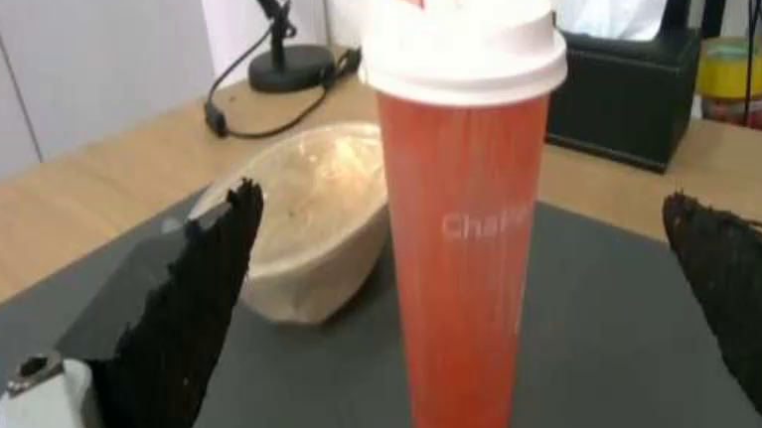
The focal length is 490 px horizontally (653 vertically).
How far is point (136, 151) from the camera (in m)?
0.612
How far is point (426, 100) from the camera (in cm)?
16.5
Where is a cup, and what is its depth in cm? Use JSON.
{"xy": [462, 79], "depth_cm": 16.0}
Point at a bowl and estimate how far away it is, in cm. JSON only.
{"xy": [323, 191], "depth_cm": 43.4}
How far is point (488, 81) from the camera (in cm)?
15.9
